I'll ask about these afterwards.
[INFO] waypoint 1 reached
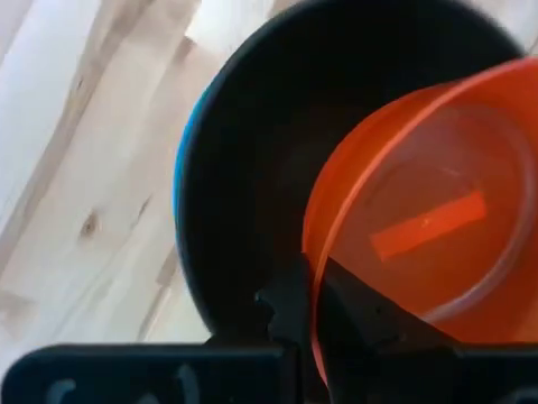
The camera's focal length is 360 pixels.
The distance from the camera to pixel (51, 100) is 247 mm.
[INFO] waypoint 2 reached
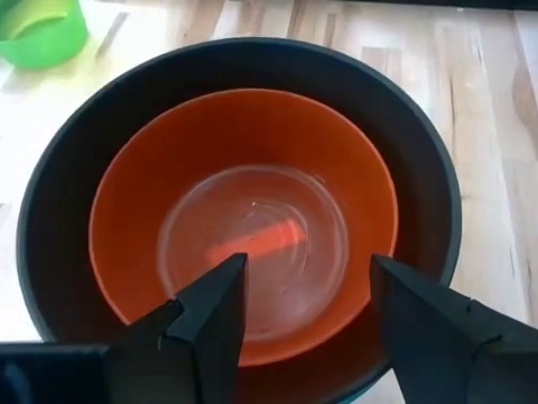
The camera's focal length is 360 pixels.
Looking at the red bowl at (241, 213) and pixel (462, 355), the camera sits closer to pixel (462, 355).
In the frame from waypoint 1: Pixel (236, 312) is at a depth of 128 mm.
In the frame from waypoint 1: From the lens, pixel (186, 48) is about 261 mm away.
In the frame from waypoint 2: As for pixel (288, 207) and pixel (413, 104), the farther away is pixel (288, 207).
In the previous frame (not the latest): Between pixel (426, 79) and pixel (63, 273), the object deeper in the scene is pixel (63, 273).
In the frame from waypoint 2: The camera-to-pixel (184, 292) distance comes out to 79 mm.
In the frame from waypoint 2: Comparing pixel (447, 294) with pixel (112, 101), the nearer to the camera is pixel (447, 294).
